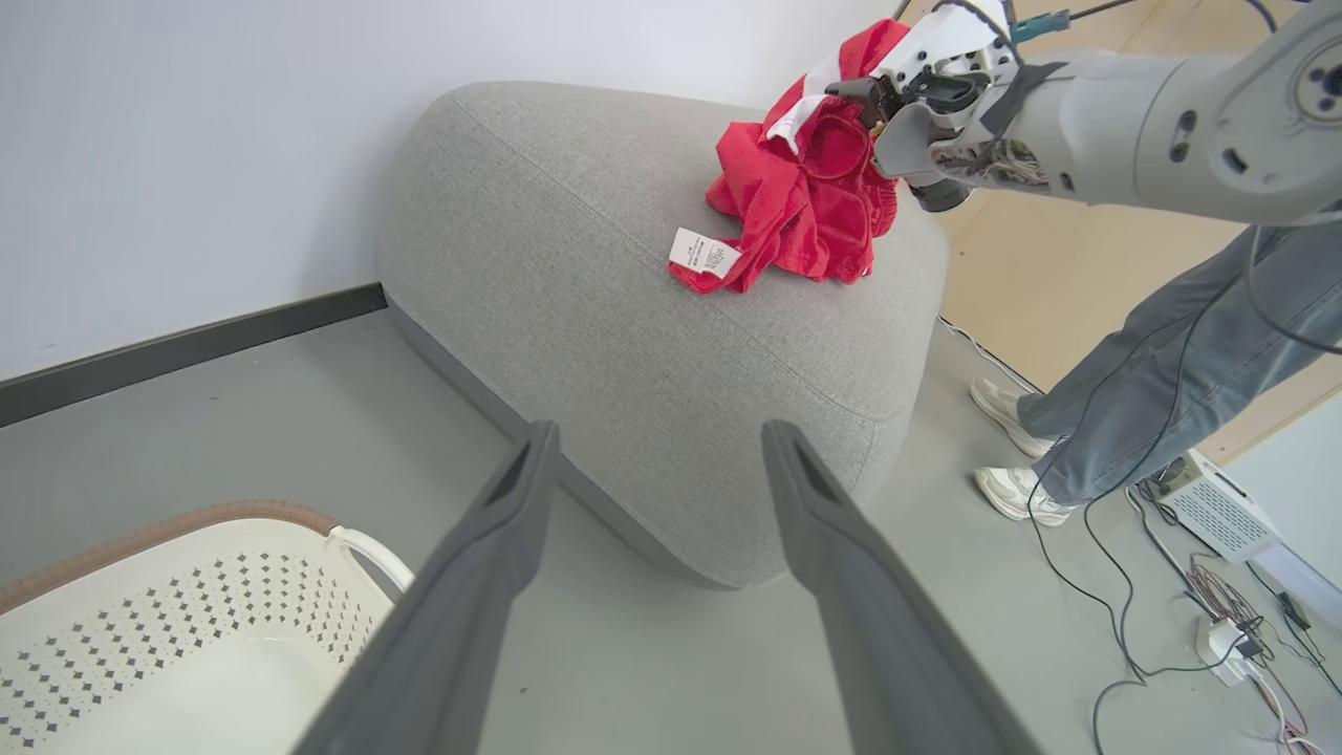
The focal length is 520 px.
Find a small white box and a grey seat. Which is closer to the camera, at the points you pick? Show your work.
Small white box: at (1217, 515), depth ≈ 146.3 cm
Grey seat: at (629, 314), depth ≈ 41.1 cm
Compare the depths: 41.1 < 146.3
Answer: grey seat
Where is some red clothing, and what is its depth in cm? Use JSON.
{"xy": [806, 198], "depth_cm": 38.3}
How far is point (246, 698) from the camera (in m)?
0.340
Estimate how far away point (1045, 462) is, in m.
1.039
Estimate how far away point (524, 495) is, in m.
0.088
